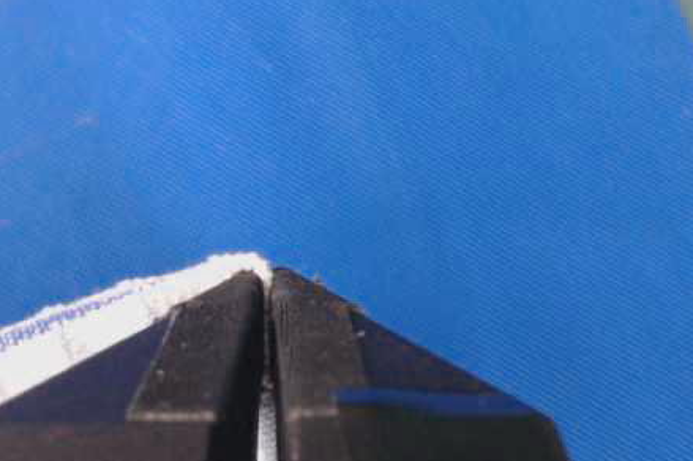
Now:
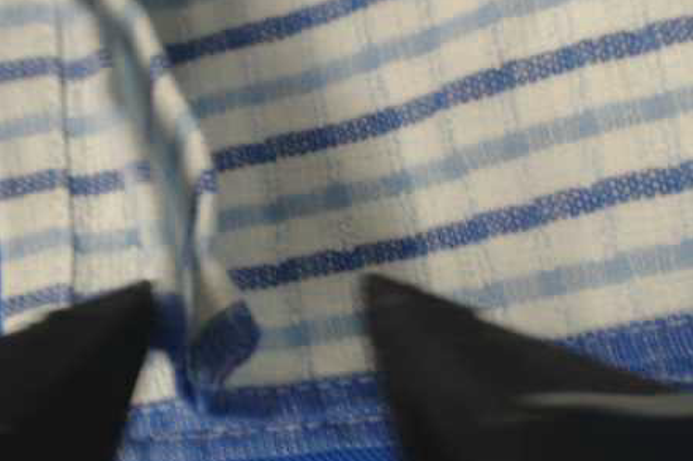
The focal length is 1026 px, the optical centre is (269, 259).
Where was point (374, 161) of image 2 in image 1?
out of view
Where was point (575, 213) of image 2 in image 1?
out of view
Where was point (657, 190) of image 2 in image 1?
out of view
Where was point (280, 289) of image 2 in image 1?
out of view
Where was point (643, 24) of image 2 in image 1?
out of view
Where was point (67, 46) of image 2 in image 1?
out of view
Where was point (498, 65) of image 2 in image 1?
out of view
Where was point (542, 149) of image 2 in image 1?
out of view
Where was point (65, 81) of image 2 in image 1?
out of view
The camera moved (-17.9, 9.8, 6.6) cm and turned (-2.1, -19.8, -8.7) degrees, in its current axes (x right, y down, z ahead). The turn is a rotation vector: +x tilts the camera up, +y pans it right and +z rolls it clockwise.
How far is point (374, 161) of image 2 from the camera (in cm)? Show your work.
In image 1: out of view, so can't triangulate
Estimated depth ≈ 21.2 cm
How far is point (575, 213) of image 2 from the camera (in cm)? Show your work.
In image 1: out of view, so can't triangulate
Estimated depth ≈ 19.0 cm
